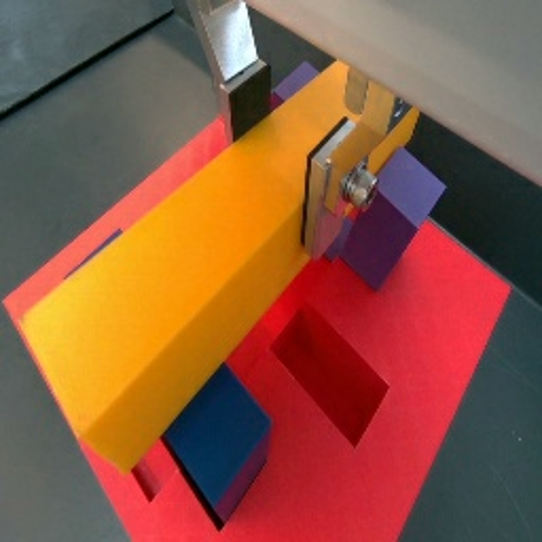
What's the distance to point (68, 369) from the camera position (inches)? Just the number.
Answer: 3.4
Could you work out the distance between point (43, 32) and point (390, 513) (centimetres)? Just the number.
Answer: 46.9
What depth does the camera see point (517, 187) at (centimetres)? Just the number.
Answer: 24.7
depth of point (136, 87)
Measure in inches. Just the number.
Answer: 14.8
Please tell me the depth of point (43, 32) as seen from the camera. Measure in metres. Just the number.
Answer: 0.365
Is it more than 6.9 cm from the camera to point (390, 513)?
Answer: Yes
